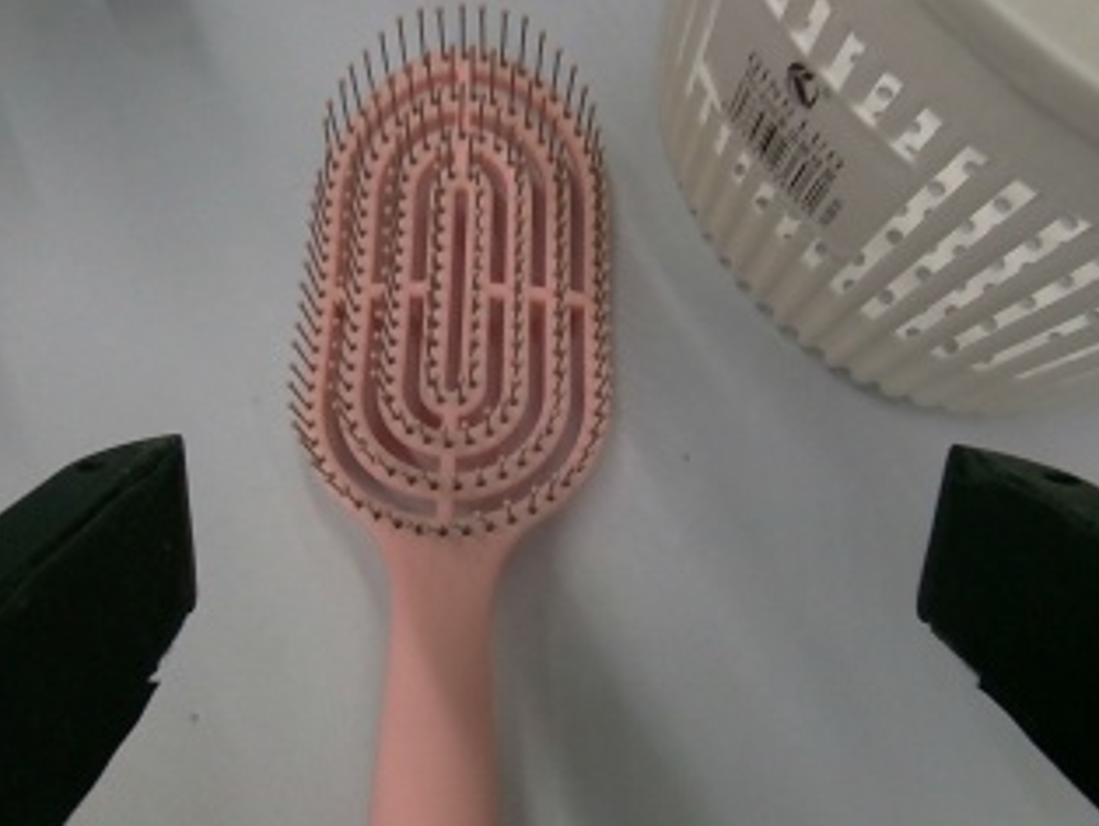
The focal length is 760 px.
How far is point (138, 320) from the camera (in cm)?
19.2
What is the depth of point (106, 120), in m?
0.208
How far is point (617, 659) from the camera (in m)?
0.169
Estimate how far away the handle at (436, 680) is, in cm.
15.2
